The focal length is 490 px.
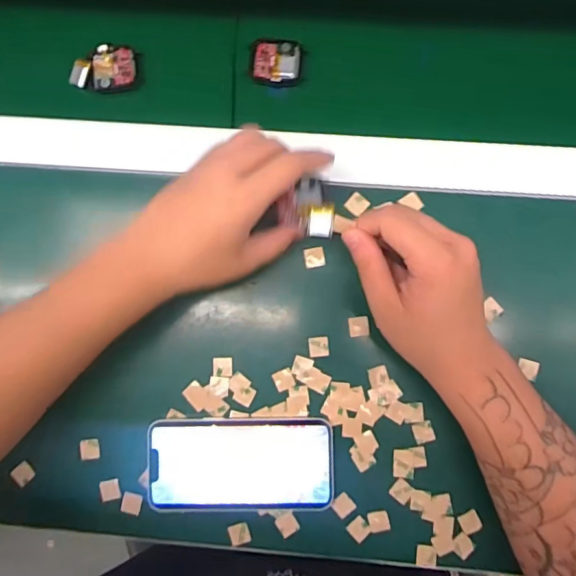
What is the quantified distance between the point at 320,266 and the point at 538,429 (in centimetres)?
19.4

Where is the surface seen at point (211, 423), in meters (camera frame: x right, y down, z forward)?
(-0.062, 0.109, 0.395)

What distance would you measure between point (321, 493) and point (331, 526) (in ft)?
0.099

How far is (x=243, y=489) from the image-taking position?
0.396 metres

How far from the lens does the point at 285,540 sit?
39.5cm

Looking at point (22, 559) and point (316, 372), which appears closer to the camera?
point (316, 372)

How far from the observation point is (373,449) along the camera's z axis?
39.5 centimetres

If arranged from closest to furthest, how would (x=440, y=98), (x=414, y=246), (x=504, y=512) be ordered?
(x=414, y=246) → (x=504, y=512) → (x=440, y=98)

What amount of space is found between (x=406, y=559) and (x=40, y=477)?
0.308m

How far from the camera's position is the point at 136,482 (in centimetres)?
40.3

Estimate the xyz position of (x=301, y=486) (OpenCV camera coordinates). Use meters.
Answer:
(0.011, 0.158, 0.391)

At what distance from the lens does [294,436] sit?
39.3 cm

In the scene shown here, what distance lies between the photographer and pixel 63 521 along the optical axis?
40.7cm

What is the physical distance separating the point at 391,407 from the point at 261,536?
0.486ft

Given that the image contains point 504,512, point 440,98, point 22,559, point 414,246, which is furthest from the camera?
point 22,559

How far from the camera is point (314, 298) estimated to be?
403mm

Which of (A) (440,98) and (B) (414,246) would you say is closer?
(B) (414,246)

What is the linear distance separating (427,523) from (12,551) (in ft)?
3.898

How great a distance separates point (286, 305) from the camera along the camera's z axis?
40.4 centimetres

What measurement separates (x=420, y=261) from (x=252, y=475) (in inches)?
8.76

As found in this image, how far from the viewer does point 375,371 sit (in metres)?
0.396

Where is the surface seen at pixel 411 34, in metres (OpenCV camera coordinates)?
(0.125, -0.256, 0.496)

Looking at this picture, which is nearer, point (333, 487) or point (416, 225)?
point (416, 225)
